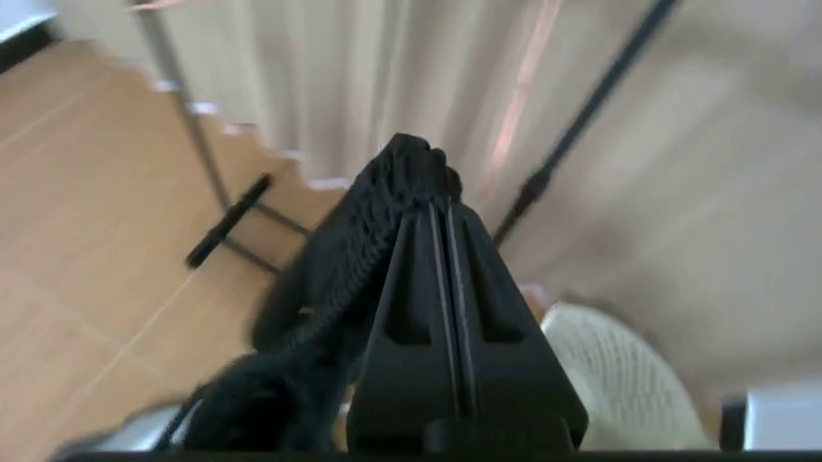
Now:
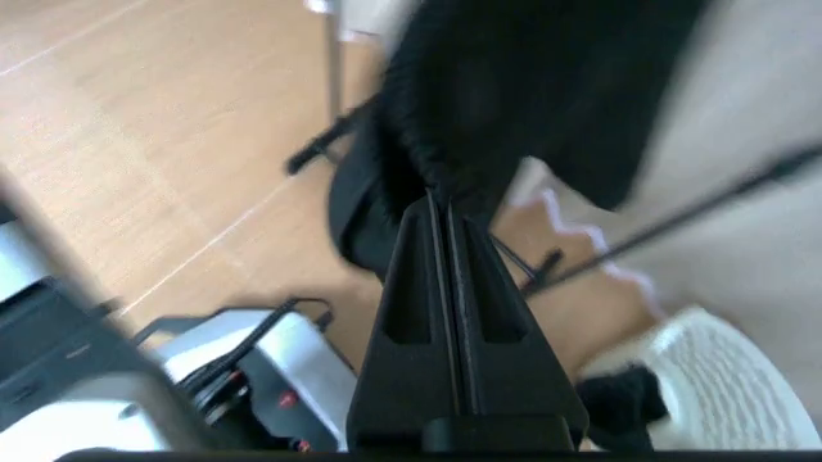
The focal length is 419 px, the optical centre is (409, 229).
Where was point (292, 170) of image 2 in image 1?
[194, 264]
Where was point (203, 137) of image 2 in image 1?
[97, 253]
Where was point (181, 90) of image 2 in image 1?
[68, 213]
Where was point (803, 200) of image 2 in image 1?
[603, 200]
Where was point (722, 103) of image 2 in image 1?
[518, 139]
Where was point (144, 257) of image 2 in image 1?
[47, 387]
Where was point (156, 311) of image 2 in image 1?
[67, 440]
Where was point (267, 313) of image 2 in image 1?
[178, 410]
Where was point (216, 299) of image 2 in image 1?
[129, 409]
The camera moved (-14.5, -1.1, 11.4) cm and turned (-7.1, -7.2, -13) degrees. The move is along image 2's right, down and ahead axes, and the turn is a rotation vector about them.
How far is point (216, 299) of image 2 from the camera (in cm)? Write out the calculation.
Match in image 1: (129, 409)
Lens distortion: small
With the camera's turn undone = (129, 409) rotated by (7.1, 7.2, 13) degrees = (184, 286)
Parallax in x = 184 − 216 = -32 px
Pixels from centre = 184 − 409 = -225 px
Depth = (focal length × move right − pixels from centre × move ahead) ÷ parallax = (419 × (-14.5) − (-225) × 11.4) ÷ (-32) = (-6075.5 − (-2565)) ÷ (-32) = -3510.5 ÷ (-32) = 109.7 cm
